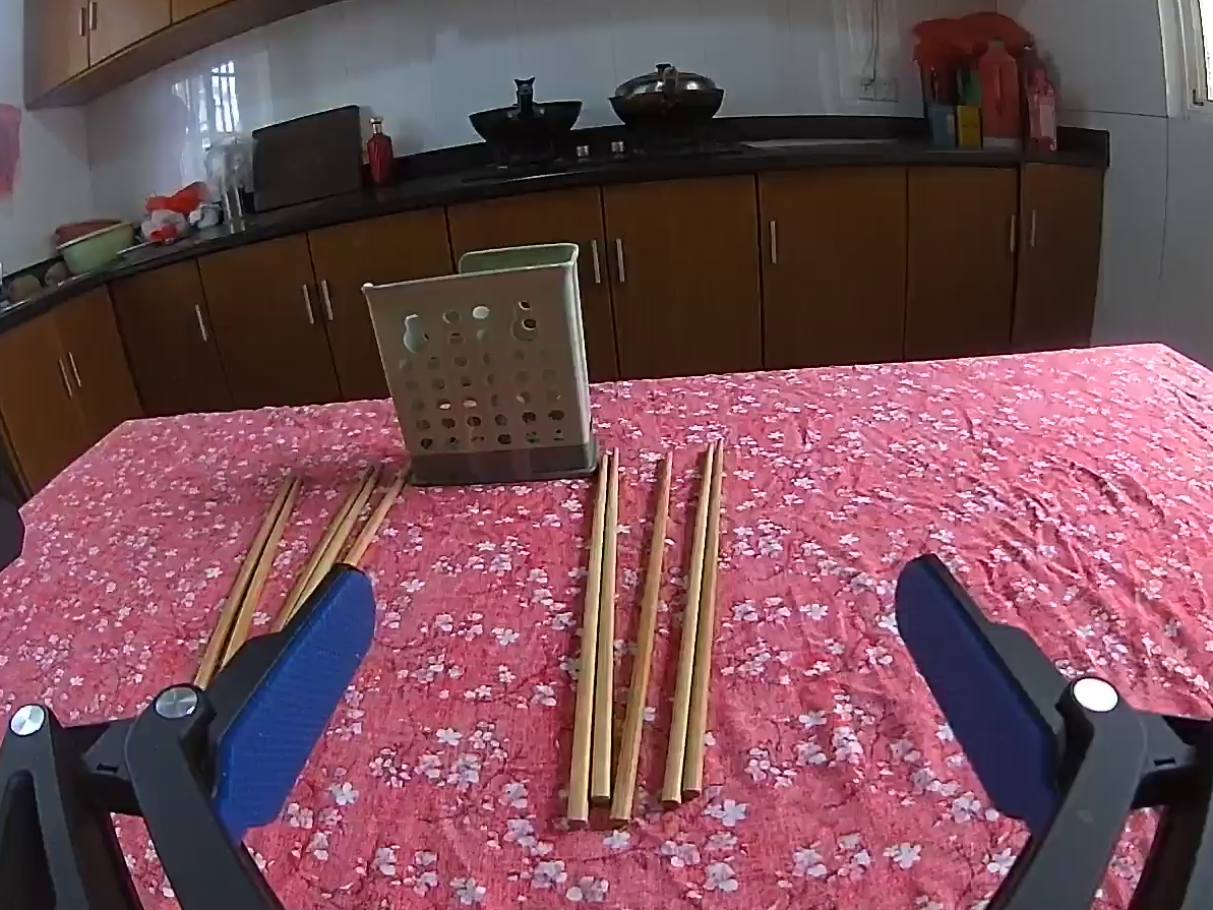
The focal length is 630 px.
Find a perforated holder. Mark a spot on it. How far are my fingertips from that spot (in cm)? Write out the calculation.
Where the fingertips would meet: pixel (641, 559), depth ≈ 12.9 cm
Perforated holder: pixel (482, 352), depth ≈ 37.9 cm
Ahead = object depth − fingertip depth = 37.9 − 12.9 = 25.0 cm
Right of the fingertips ≈ -9.6 cm
Down from the fingertips ≈ -5.7 cm
Distance = √(ahead² + right² + down²) = √(25.0² + (-9.6)² + (-5.7)²) = 27.4 cm
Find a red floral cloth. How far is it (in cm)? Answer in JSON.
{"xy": [1137, 498], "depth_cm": 30.7}
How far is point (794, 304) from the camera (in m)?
1.592
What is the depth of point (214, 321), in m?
1.478
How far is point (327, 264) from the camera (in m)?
1.455
